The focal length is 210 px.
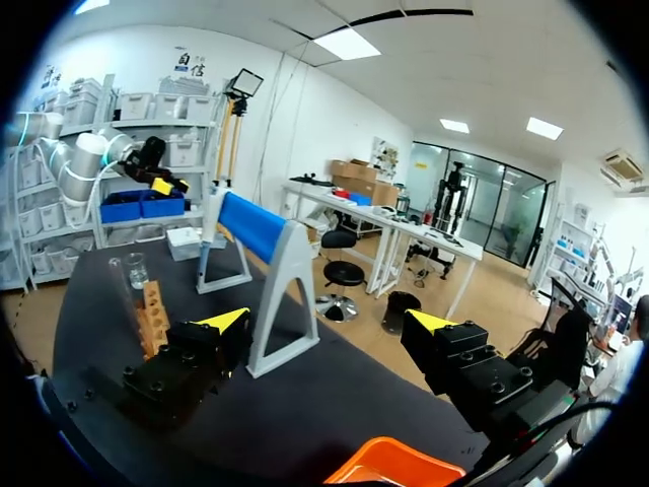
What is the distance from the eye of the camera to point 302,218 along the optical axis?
3.33m

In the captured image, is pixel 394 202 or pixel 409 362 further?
pixel 394 202

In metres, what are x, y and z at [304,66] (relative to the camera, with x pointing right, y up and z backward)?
(-0.354, 2.496, -2.383)

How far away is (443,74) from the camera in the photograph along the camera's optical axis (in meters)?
1.82

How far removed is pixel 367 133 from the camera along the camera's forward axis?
388.2 centimetres

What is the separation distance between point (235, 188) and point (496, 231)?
18.276 feet

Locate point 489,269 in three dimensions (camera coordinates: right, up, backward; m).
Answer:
(3.002, -0.604, -3.149)

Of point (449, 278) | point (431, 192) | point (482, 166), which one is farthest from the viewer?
point (431, 192)

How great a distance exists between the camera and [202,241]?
16.15 inches

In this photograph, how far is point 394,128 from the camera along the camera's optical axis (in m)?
4.50

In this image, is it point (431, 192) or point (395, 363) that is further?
point (431, 192)

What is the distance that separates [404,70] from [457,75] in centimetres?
74.5

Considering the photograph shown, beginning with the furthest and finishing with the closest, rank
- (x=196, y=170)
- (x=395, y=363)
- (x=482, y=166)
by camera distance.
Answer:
(x=482, y=166)
(x=196, y=170)
(x=395, y=363)

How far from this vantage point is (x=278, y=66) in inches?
83.42

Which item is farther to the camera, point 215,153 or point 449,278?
point 449,278

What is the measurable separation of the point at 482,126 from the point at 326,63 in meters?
3.08

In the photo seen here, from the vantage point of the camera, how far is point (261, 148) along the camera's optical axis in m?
2.50

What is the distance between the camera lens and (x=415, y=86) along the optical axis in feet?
8.16

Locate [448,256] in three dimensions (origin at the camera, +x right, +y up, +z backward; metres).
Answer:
(1.692, -0.269, -2.680)

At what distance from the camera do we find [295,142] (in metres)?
2.86

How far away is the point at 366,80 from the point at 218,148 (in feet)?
8.55

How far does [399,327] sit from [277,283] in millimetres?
1467

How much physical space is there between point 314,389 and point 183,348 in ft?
1.08
